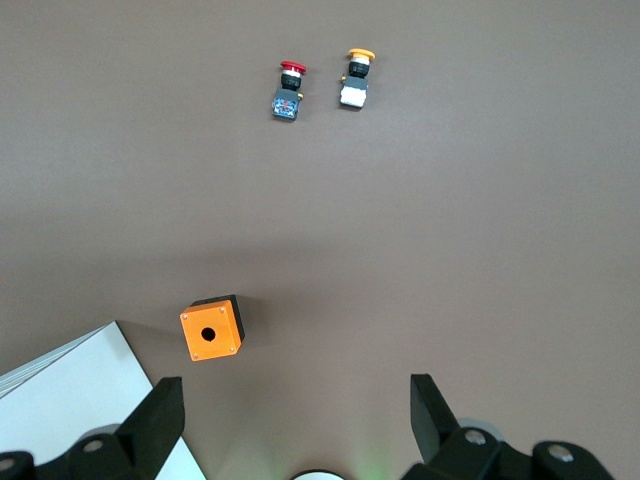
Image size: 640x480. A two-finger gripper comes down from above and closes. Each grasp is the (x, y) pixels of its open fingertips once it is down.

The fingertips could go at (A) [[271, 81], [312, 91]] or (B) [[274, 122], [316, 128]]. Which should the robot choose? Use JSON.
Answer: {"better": "A", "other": "slips"}

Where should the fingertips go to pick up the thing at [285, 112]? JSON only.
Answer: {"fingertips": [[272, 88], [309, 96]]}

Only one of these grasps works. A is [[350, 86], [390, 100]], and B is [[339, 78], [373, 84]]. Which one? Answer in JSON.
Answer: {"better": "B", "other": "finger_hits_object"}

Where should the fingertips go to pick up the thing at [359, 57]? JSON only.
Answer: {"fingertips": [[338, 77], [374, 85]]}

